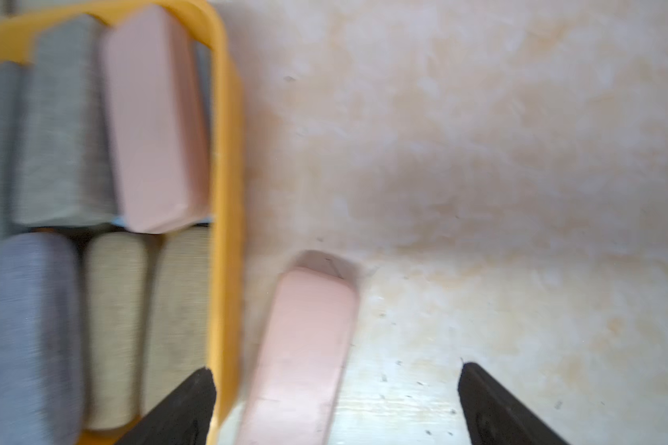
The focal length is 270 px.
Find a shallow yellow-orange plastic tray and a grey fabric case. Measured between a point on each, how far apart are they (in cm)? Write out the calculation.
Shallow yellow-orange plastic tray: pixel (204, 28), depth ≈ 22.9 cm
Grey fabric case: pixel (64, 194), depth ≈ 21.1 cm
Offset in the image plane ≈ 16.9 cm
Depth offset = 22.9 - 21.1 = 1.8 cm
Distance = √(offset in the image plane² + depth offset²) = √(16.9² + 1.8²) = 17.0 cm
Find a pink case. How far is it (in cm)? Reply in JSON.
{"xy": [157, 121], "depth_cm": 21.1}
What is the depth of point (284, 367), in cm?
21.4
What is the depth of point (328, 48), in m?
0.282
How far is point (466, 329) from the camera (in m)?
0.231
